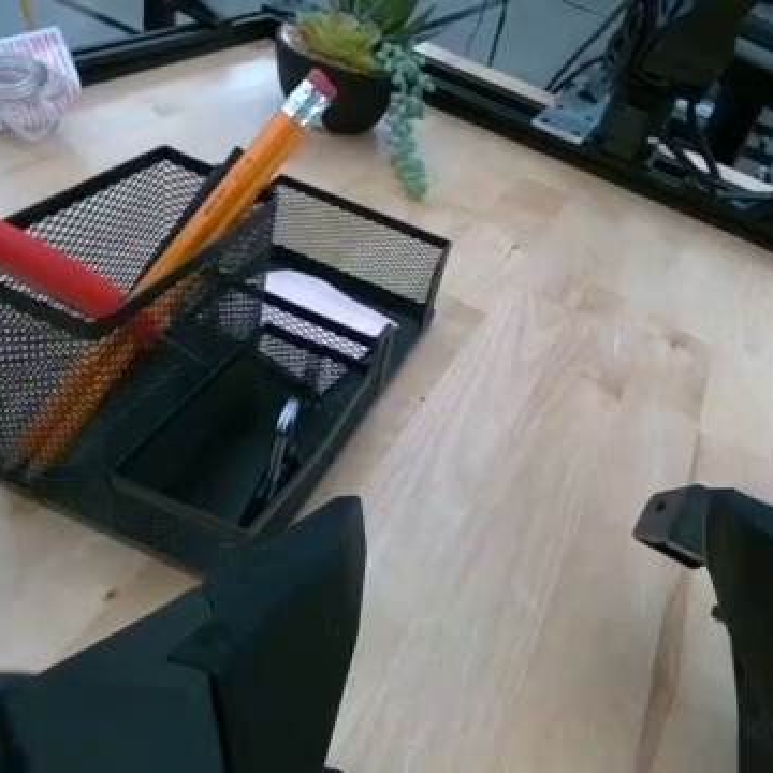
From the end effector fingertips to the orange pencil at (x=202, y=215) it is 19.5 cm.
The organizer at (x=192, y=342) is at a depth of 26.3 cm.
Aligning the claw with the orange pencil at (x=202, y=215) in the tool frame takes 10.6 cm left and 3.0 cm up.
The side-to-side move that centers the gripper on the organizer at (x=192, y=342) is 11.4 cm left.
